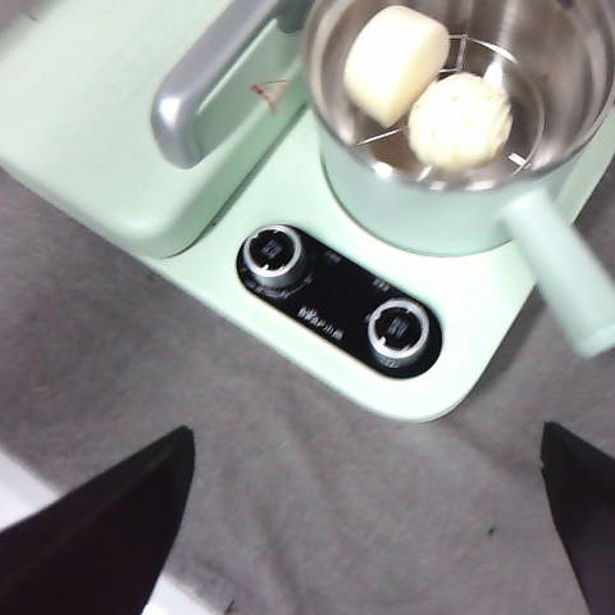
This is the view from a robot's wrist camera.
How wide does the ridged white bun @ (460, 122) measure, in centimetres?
My estimate is 5.2 cm.
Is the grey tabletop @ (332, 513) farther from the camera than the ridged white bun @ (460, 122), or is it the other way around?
The grey tabletop, it's more distant.
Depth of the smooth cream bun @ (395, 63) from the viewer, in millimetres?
Roughly 299 mm.
